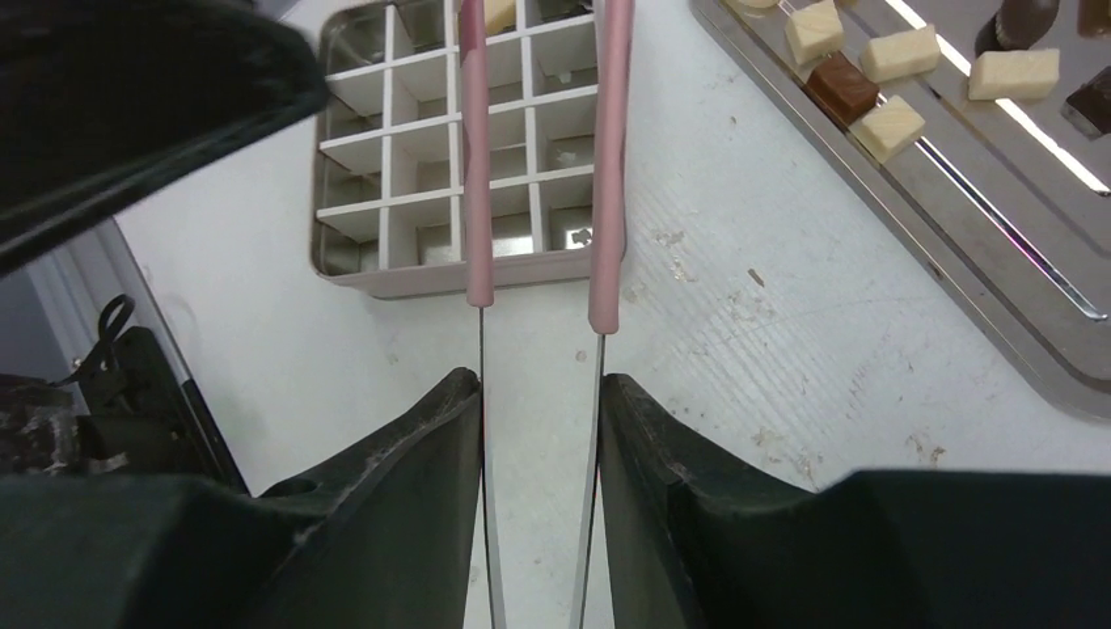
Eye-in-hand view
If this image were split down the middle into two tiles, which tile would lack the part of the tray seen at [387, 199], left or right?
right
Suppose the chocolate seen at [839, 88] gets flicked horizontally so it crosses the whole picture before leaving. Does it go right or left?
left
